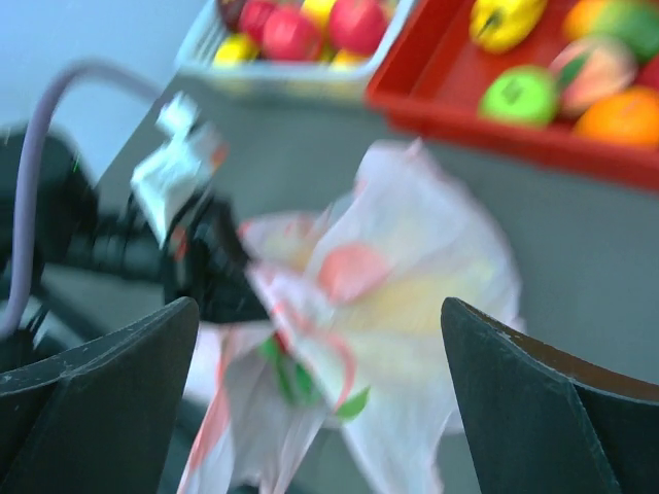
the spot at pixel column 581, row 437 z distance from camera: 0.07 metres
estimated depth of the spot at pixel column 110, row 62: 0.75 metres
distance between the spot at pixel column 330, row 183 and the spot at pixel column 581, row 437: 0.50 metres
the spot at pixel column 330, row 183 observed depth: 0.55 metres
